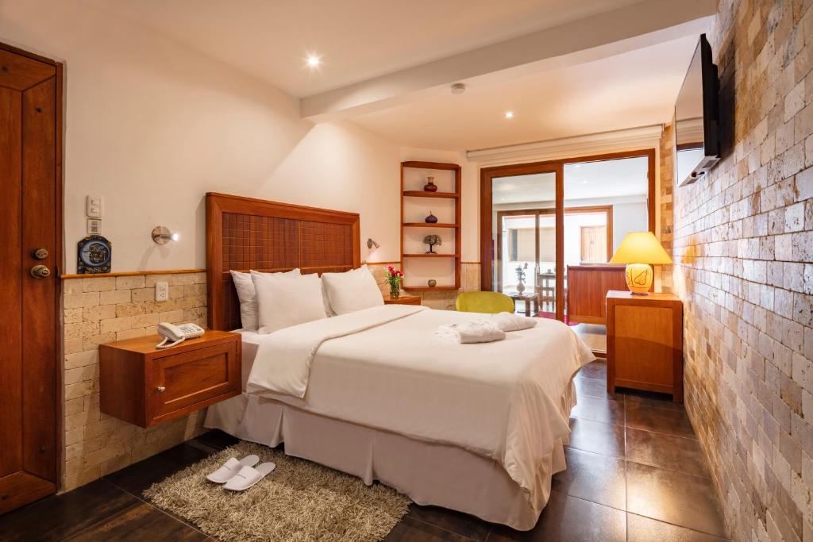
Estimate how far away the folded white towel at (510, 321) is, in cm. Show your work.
Edge pixels: (490, 317), (534, 326)
Actual size across the line of sight ≈ 29.6 cm
Apparent size = √((534 − 490)² + (326 − 317)²) = 45 px
Focal length ≈ 400 px
Depth = focal length × actual size / apparent size = 400 × 29.6 / 45 = 263.1 cm
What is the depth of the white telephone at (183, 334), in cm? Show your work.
Edge pixels: (157, 330), (204, 330)
Actual size across the line of sight ≈ 25.9 cm
Apparent size = 204 − 157 = 47 px
Depth = focal length × actual size / apparent size = 400 × 25.9 / 47 = 220.4 cm
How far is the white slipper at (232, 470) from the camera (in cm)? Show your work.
Edge pixels: (210, 482), (256, 455)
Actual size across the line of sight ≈ 28.9 cm
Apparent size = √((256 − 210)² + (482 − 455)²) = 53 px
Depth = focal length × actual size / apparent size = 400 × 28.9 / 53 = 218.1 cm
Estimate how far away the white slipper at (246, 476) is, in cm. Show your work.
Edge pixels: (230, 491), (268, 461)
Actual size across the line of sight ≈ 24.9 cm
Apparent size = √((268 − 230)² + (491 − 461)²) = 48 px
Depth = focal length × actual size / apparent size = 400 × 24.9 / 48 = 207.5 cm
